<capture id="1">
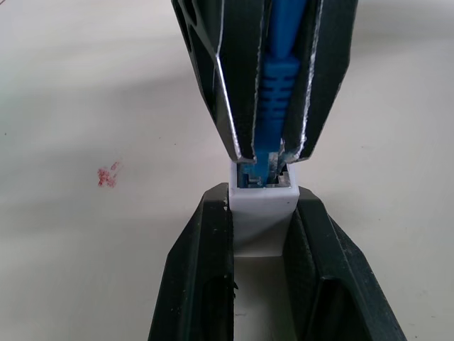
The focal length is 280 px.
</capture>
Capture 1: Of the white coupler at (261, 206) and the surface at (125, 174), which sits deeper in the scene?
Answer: the surface at (125, 174)
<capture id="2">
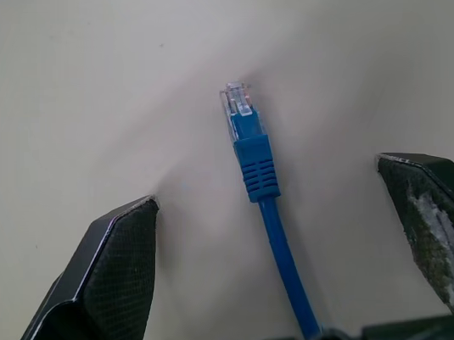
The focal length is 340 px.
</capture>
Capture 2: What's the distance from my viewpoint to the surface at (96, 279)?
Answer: 6.5 cm
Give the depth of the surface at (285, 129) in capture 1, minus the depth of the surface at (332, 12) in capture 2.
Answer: -5.6 cm
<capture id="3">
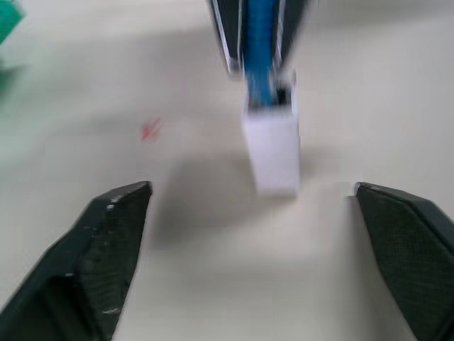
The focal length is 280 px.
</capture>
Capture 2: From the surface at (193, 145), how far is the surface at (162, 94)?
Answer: 2.3 cm
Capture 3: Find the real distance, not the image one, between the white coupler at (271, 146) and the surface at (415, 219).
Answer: 4.0 cm
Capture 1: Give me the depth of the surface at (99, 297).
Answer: 8.8 cm
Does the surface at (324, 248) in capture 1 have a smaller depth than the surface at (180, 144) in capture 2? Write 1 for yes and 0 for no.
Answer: 1
